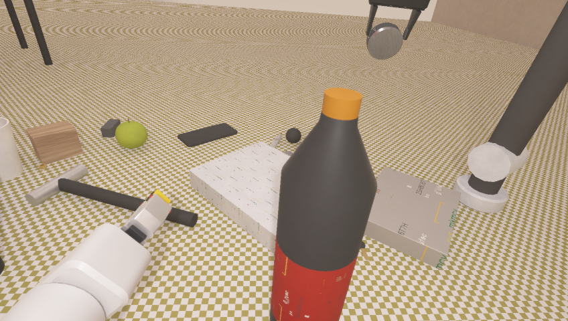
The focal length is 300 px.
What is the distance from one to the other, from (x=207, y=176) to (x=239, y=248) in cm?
16.8

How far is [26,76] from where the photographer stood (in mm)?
1137

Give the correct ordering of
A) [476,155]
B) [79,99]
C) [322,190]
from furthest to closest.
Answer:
[79,99]
[476,155]
[322,190]

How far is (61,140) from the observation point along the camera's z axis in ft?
2.163

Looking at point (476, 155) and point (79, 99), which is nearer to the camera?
point (476, 155)

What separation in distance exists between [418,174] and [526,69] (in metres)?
1.836

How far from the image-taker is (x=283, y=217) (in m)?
0.275

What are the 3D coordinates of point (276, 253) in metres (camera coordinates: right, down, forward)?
(-0.008, 0.098, 0.313)

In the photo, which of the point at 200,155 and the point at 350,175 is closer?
the point at 350,175

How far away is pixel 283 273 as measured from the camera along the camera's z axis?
30.4cm

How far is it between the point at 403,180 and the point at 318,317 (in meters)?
0.410

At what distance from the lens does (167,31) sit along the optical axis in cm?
220.2

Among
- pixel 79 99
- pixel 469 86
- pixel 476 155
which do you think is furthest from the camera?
pixel 469 86

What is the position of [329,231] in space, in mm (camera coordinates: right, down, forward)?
(39, 60, 251)

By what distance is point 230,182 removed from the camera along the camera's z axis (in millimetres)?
575

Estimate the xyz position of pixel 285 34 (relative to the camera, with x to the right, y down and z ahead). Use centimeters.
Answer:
(1.4, -104.2, 246.3)

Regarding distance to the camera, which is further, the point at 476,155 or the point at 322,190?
the point at 476,155

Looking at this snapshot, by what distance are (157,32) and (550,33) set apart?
7.329ft

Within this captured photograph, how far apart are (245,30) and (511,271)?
2.472m

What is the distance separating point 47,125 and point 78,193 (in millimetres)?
234

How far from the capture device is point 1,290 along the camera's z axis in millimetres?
402

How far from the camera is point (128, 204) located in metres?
0.536

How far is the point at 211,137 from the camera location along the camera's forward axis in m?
0.803
